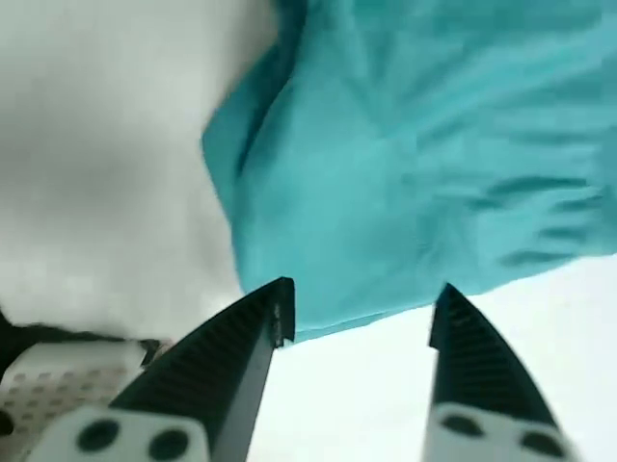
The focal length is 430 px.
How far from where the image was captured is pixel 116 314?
19.9 cm

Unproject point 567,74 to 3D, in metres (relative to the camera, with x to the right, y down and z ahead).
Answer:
(0.097, -0.061, 0.170)

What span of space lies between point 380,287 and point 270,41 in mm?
114

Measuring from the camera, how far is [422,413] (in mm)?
232

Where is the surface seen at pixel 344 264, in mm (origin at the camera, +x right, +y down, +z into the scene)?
(12, 15, 196)

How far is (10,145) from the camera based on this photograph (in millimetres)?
173

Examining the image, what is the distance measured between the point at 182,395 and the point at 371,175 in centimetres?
12.1

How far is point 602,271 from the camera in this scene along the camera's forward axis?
205 mm

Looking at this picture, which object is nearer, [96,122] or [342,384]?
[96,122]

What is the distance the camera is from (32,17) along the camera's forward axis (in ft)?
0.510

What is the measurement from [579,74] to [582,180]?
0.044m

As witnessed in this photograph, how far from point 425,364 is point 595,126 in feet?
0.433

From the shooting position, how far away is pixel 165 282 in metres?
0.196

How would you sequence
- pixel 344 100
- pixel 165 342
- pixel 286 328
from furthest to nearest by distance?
pixel 165 342 > pixel 344 100 > pixel 286 328

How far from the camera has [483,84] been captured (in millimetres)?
169

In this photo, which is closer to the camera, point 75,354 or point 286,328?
point 286,328

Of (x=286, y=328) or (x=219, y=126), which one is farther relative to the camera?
(x=219, y=126)

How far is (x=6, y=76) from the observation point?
0.163 meters

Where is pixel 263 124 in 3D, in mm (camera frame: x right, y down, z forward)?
(-22, -42, 171)

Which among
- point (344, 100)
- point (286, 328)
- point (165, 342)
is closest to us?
point (286, 328)

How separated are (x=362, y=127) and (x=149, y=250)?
0.106 m

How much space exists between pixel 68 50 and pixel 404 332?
18.5 centimetres

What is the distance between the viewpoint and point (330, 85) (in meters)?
0.166
